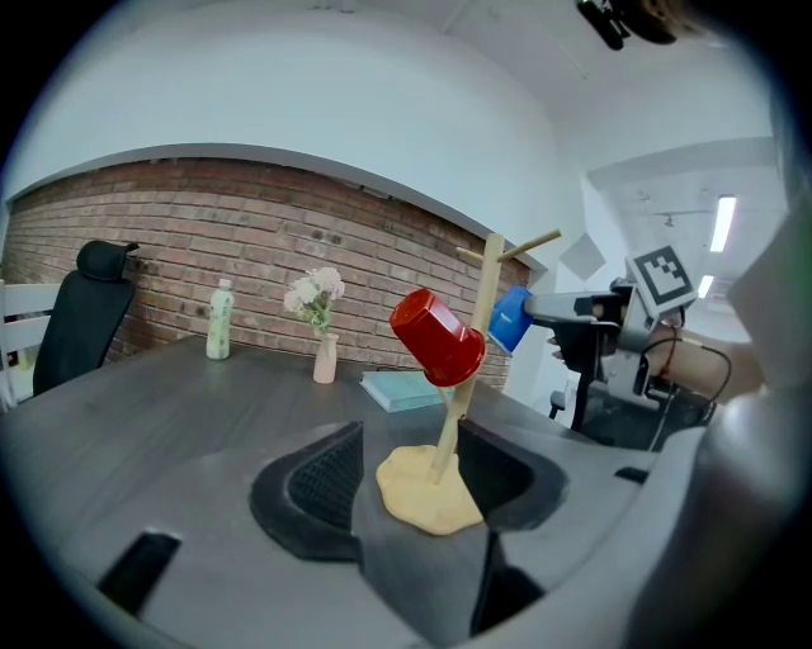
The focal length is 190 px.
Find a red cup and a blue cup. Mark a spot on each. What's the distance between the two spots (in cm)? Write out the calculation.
Red cup: pixel (449, 350), depth ≈ 16.0 cm
Blue cup: pixel (509, 325), depth ≈ 20.7 cm
Difference across the image ≈ 8.5 cm
Depth difference = 20.7 − 16.0 = 4.7 cm
Straight-line distance = √(difference across the image² + depth difference²) = √(8.5² + 4.7²) = 9.7 cm
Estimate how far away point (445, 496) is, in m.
0.195
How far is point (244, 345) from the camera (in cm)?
55.2
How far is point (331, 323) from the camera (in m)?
0.683
